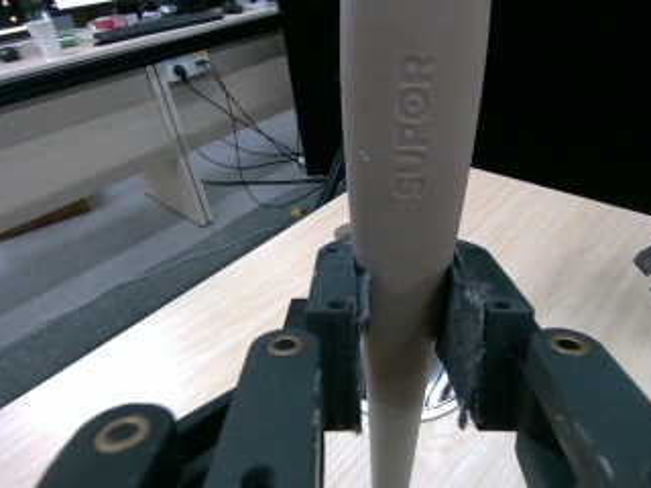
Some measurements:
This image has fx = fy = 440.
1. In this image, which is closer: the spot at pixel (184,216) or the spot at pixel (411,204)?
The spot at pixel (411,204)
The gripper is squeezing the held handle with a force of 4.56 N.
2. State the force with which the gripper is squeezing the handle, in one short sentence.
The gripper is squeezing the handle with a force of 4.56 N.
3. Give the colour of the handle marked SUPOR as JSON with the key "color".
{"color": "beige"}
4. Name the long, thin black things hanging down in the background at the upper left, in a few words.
Electrical cables
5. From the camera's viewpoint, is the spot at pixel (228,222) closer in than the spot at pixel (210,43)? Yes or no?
No
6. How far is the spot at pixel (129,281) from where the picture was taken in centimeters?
Around 165.2 cm
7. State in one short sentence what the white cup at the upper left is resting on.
The white cup is on the desk in the background.
